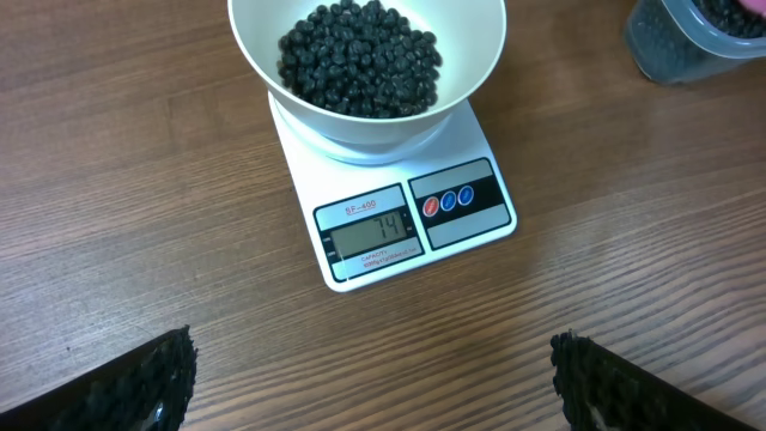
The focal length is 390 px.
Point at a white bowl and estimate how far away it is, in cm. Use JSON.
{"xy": [467, 23], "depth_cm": 27.7}
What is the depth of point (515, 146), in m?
0.333
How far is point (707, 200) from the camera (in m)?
0.339
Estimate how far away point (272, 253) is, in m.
0.286
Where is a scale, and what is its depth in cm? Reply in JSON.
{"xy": [405, 202], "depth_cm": 28.6}
